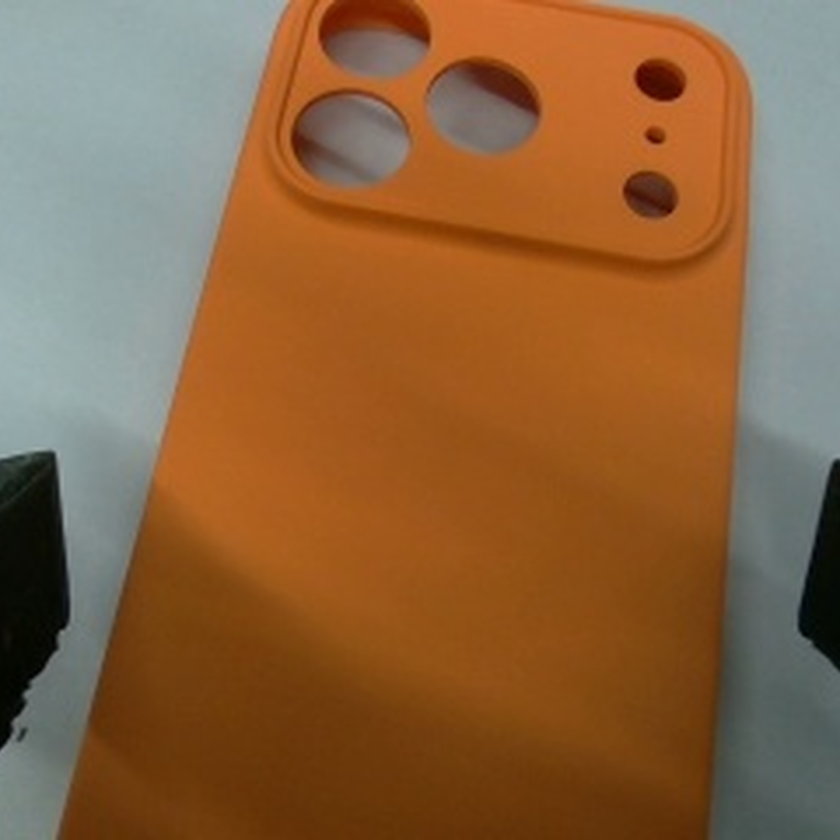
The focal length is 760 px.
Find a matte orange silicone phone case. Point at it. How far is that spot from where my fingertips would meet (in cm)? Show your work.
Where the fingertips would meet: pixel (415, 464), depth: about 11.2 cm
Matte orange silicone phone case: pixel (411, 663), depth: about 9.4 cm
Ahead = object depth - fingertip depth = 9.4 - 11.2 = -1.8 cm
Right of the fingertips: about -0.2 cm
Down from the fingertips: about 2.4 cm
Distance = sqrt(ahead^2 + right^2 + down^2) = sqrt((-1.8)^2 + (-0.2)^2 + 2.4^2) = 3.0 cm
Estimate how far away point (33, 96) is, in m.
0.125
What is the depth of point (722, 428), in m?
0.102
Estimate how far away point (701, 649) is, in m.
0.095
